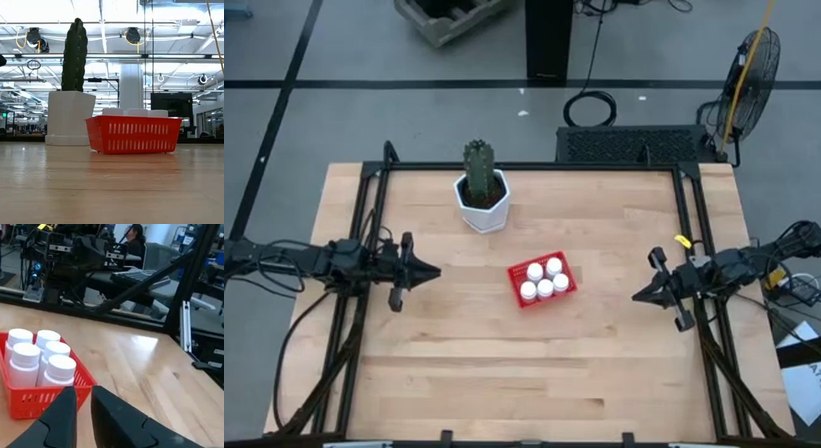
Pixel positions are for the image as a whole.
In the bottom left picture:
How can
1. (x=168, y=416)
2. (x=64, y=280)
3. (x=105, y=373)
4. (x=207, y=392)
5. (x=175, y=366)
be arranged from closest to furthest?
(x=168, y=416) < (x=105, y=373) < (x=207, y=392) < (x=175, y=366) < (x=64, y=280)

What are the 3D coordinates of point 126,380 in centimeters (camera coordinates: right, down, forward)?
(2.4, 8.0, 47.8)

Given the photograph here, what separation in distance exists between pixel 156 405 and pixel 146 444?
1.266ft

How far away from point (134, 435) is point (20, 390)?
0.760ft

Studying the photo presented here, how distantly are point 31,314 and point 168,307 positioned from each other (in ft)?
1.75

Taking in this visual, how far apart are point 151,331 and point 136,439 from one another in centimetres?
74.9

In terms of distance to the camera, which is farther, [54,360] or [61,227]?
[61,227]

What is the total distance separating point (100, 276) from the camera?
1.07m

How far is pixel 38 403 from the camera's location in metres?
0.29

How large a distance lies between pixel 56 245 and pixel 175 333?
436mm

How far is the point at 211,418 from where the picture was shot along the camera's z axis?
17.86 inches

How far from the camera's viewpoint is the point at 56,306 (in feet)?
2.36

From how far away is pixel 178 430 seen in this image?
0.39 m

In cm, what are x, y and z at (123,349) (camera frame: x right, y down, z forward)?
(2.3, 3.2, 60.8)

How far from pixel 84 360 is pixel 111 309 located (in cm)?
30.2

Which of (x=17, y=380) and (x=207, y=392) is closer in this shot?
(x=17, y=380)

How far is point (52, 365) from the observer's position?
0.31 metres

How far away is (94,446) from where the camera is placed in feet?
0.99

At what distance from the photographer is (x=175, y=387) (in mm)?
514

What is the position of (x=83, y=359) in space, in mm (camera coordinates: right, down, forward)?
(-56, 46, 504)

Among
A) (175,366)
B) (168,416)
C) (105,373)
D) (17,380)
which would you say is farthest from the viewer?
(175,366)

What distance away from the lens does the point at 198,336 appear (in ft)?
2.78

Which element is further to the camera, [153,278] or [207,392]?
[153,278]
